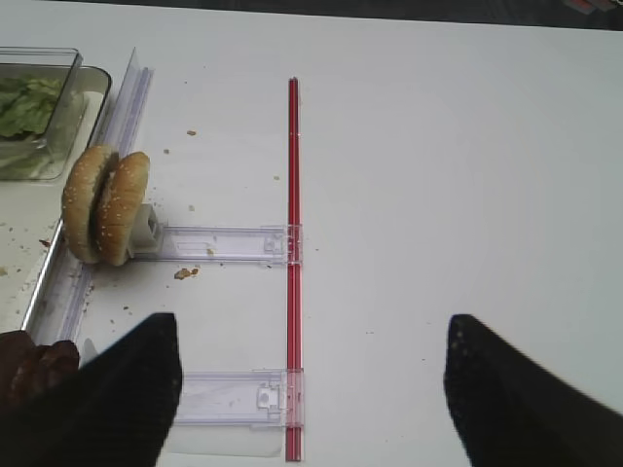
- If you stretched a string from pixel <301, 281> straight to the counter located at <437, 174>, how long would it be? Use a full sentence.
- The straight-line distance between pixel <301, 281> and the counter located at <437, 174> is 18.3 cm.
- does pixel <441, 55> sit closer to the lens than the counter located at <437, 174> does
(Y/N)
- N
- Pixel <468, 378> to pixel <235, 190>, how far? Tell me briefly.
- Straight-line distance, pixel <468, 378> to pixel <235, 190>: 35.5 cm.
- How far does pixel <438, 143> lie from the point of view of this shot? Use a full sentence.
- Pixel <438, 143> sits 49.7 cm from the camera.
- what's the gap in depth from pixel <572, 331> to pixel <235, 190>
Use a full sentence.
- The extra depth of pixel <235, 190> over pixel <572, 331> is 5.7 cm.
